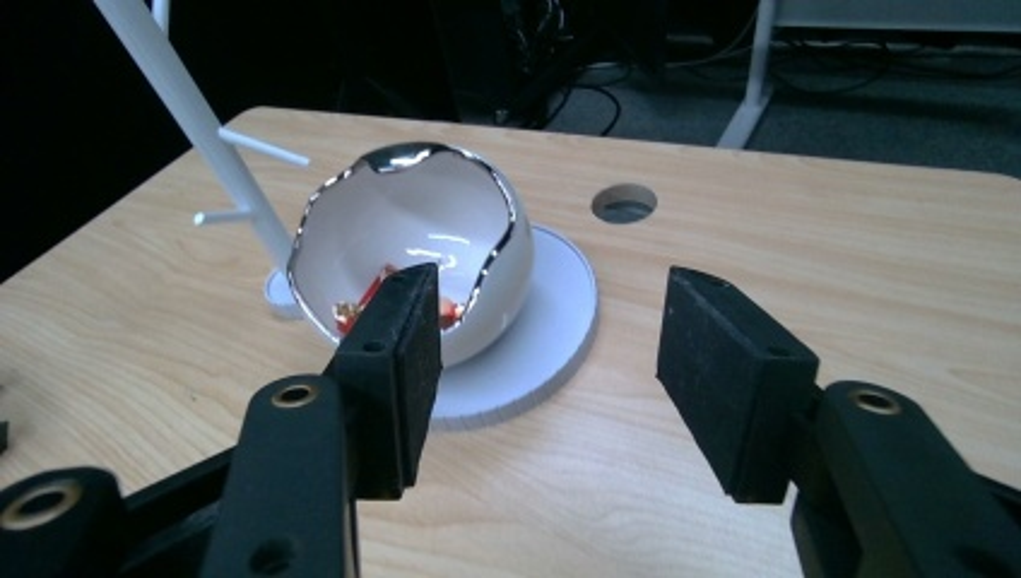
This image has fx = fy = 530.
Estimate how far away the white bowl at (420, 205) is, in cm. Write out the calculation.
Actual size ≈ 13.7 cm
Edges: (300, 226), (530, 271)
Apparent size = sqrt((530 - 300)^2 + (271 - 226)^2) = 234 px
Depth = focal length * actual size / apparent size = 530 * 13.7 / 234 = 31.0 cm
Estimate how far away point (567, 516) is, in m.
0.25
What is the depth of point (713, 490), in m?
0.25
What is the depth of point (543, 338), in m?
0.31
